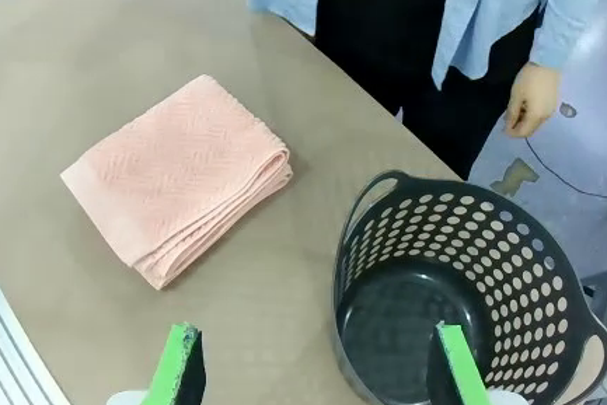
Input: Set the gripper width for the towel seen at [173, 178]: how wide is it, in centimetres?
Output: 24.4 cm
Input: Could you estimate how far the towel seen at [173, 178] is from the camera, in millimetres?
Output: 626 mm
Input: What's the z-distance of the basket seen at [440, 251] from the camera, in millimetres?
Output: 587 mm
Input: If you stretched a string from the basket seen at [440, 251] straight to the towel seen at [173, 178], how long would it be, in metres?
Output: 0.341 m
